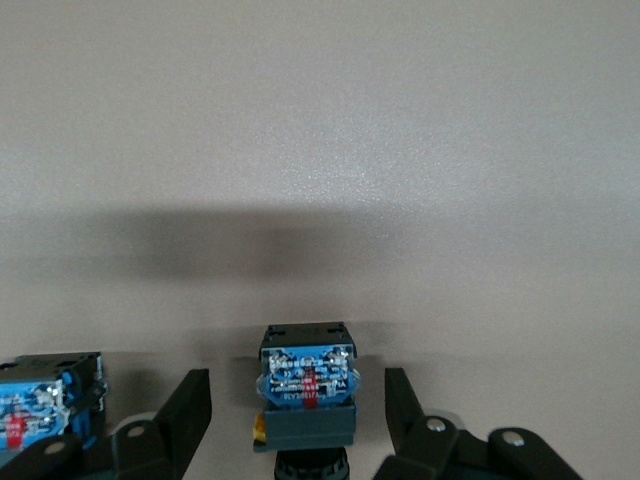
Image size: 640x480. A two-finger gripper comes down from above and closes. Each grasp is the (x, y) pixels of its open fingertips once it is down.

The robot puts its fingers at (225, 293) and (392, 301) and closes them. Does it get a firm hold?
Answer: No

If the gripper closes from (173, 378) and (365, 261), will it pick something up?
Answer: No

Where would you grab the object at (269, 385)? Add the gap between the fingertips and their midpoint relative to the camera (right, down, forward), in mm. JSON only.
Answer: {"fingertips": [[233, 370], [377, 375]], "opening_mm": 58, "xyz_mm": [-6, 53, 156]}

